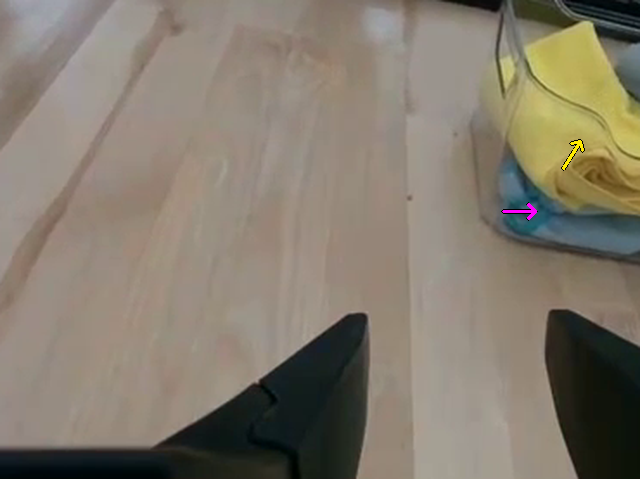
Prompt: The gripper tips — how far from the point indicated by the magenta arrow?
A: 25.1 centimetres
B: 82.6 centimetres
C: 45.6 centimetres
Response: A

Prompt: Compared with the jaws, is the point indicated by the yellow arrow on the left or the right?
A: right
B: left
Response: A

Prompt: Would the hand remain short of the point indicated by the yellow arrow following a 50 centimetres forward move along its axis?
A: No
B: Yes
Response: A

